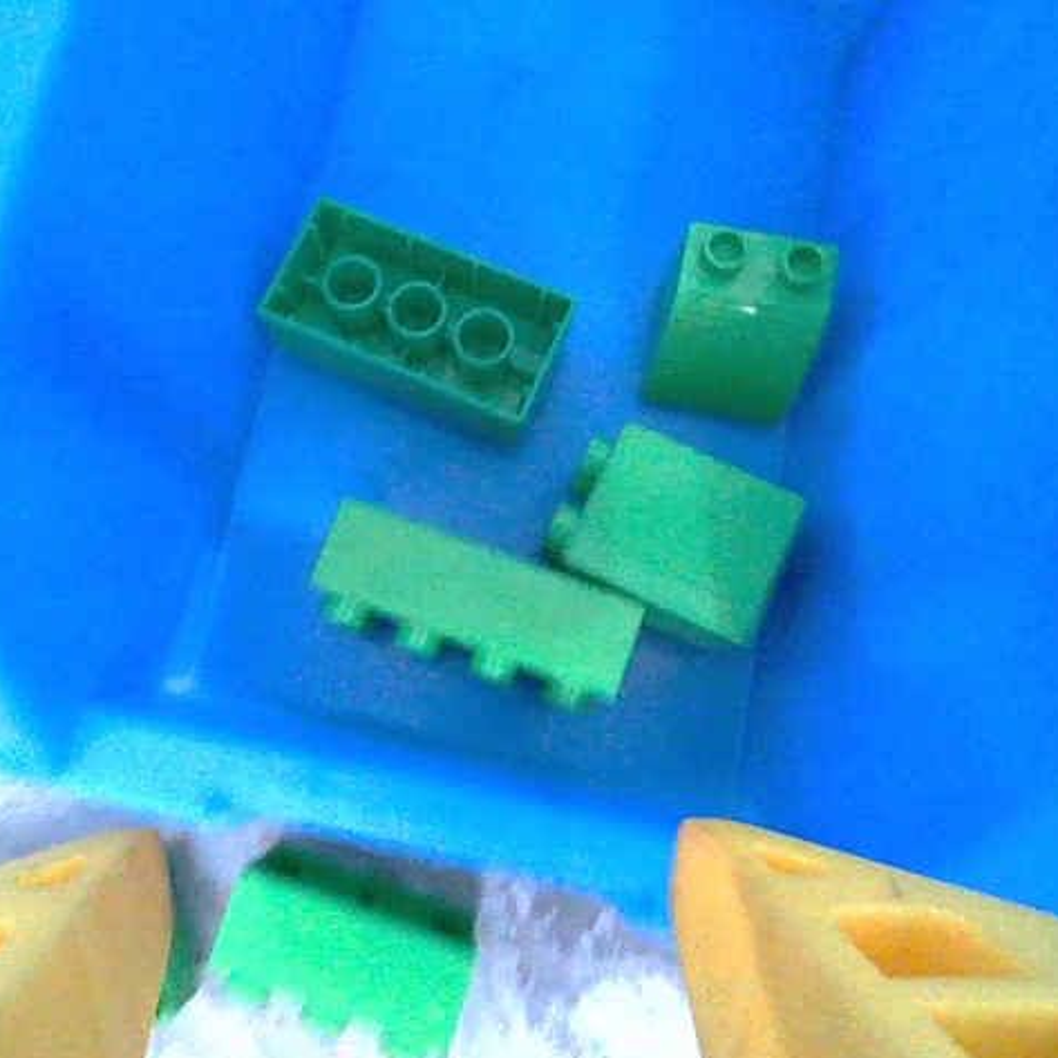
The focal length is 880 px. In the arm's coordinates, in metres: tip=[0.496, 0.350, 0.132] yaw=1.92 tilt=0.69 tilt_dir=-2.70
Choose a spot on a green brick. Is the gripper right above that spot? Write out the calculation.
Green brick: pixel (522, 616)
Going straight down, the gripper lands at: (444, 830)
Error right in the picture ~ 0.015 m
Error up in the picture ~ 0.038 m
Picture right, in the arm's axes = (cos(yaw), sin(yaw)) = (cos(1.92), sin(1.92)) = (-0.342, 0.940)
Picture up, in the arm's axes = (-sin(yaw), cos(yaw)) = (-0.940, -0.342)
Move = error right * picture right + error up * picture up = 0.015 * (-0.342, 0.940) + 0.038 * (-0.940, -0.342) = (-0.041, 0.001) m
Target = tip + move = (0.496, 0.350) + (-0.041, 0.001) = (0.455, 0.351) m
Length of the move = sqrt((-0.041)**2 + 0.001**2) = 0.041 m
Lined up (within 0.02 m)? 0.041 >= 0.02, so no
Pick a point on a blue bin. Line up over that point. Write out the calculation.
Blue bin: pixel (39, 468)
Going straight down, the gripper lands at: (444, 830)
Error right in the picture ~ -0.056 m
Error up in the picture ~ 0.053 m
Picture right, in the arm's axes = (cos(yaw), sin(yaw)) = (cos(1.92), sin(1.92)) = (-0.342, 0.940)
Picture up, in the arm's axes = (-sin(yaw), cos(yaw)) = (-0.940, -0.342)
Move = error right * picture right + error up * picture up = -0.056 * (-0.342, 0.940) + 0.053 * (-0.940, -0.342) = (-0.031, -0.071) m
Target = tip + move = (0.496, 0.350) + (-0.031, -0.071) = (0.465, 0.279) m
Length of the move = sqrt((-0.031)**2 + (-0.071)**2) = 0.077 m
Lined up before the move (within 0.02 m)? 0.077 >= 0.02, so no
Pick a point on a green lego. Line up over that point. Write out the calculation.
Green lego: pixel (412, 318)
Going straight down, the gripper lands at: (444, 830)
Error right in the picture ~ -0.006 m
Error up in the picture ~ 0.110 m
Picture right, in the arm's axes = (cos(yaw), sin(yaw)) = (cos(1.92), sin(1.92)) = (-0.342, 0.940)
Picture up, in the arm's axes = (-sin(yaw), cos(yaw)) = (-0.940, -0.342)
Move = error right * picture right + error up * picture up = -0.006 * (-0.342, 0.940) + 0.110 * (-0.940, -0.342) = (-0.101, -0.043) m
Target = tip + move = (0.496, 0.350) + (-0.101, -0.043) = (0.395, 0.307) m
Length of the move = sqrt((-0.101)**2 + (-0.043)**2) = 0.110 m
Lined up before the move (within 0.02 m)? 0.110 >= 0.02, so no
